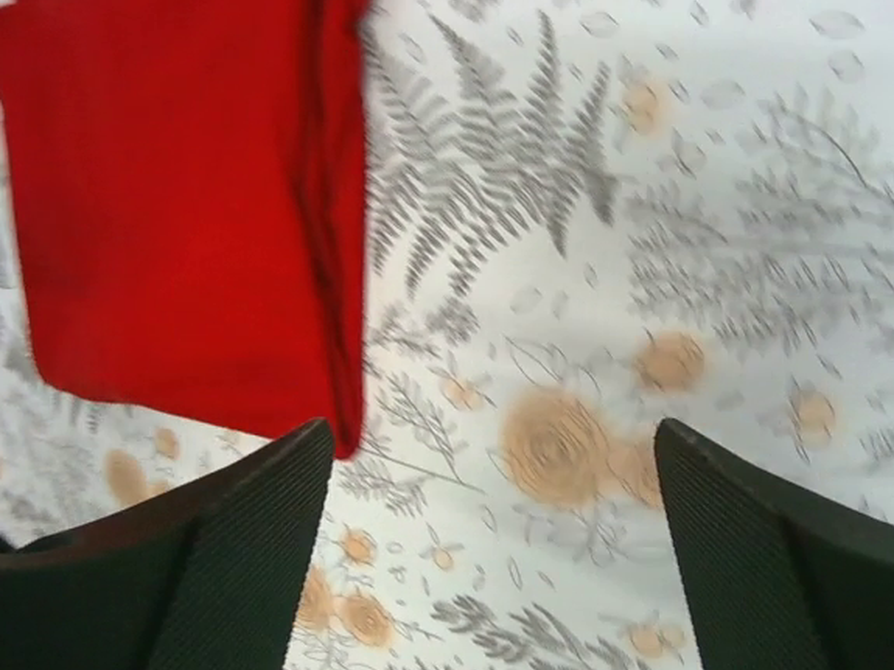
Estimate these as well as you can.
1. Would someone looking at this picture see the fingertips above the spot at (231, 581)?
Yes.
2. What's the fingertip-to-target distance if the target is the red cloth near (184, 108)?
Around 214 mm to the red cloth.
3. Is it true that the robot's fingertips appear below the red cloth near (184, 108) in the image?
Yes.
